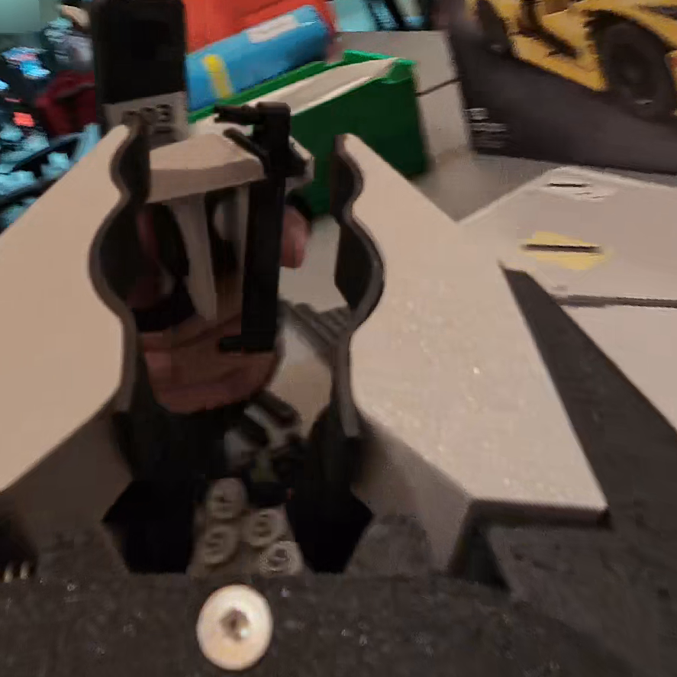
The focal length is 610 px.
When you look at this picture and think about how far things are from the camera, which would you say is nearer, the surface at (590, 514) or the surface at (316, 111)? The surface at (590, 514) is closer.
Which has the larger depth value, the surface at (373, 493) or the surface at (198, 434)? The surface at (198, 434) is further away.
Estimate the camera's range to the surface at (346, 432). Report lengths in centimetres. The surface at (346, 432) sits about 7.5 cm away.
How far away from the viewer does the surface at (483, 61) sit? Report lengths in centimetres. Depth: 49.3 cm.
Need depth of the surface at (425, 585) from the camera. Report lengths in centimetres. Somewhere near 6.0 cm.
